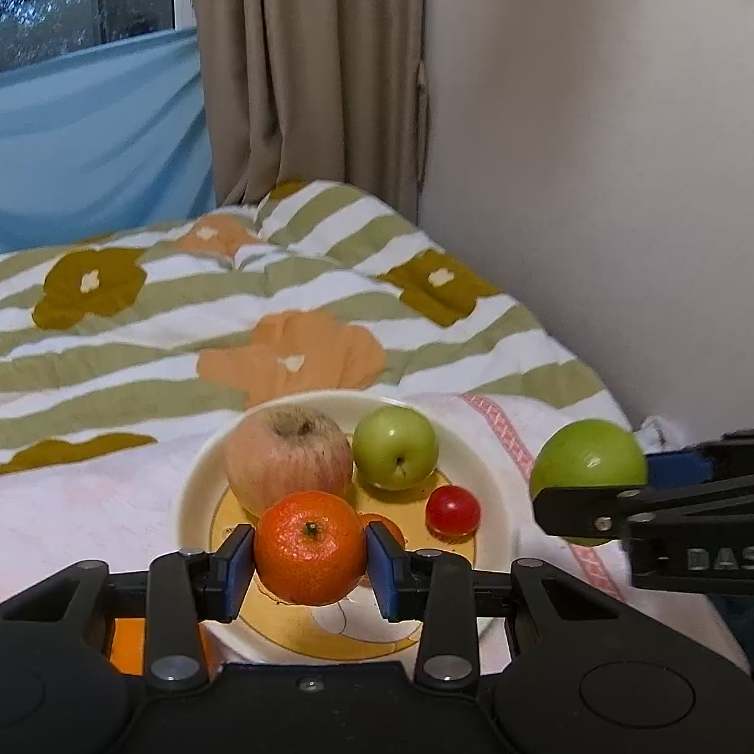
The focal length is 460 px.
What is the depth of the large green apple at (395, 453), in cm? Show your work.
Physical size ~ 5.1 cm
Edges: (395, 406), (395, 490)
Apparent size = 490 - 406 = 84 px
Depth = focal length * physical size / apparent size = 460 * 5.1 / 84 = 27.9 cm
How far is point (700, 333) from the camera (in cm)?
57.9
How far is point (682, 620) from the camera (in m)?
0.20
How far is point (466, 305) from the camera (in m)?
0.77
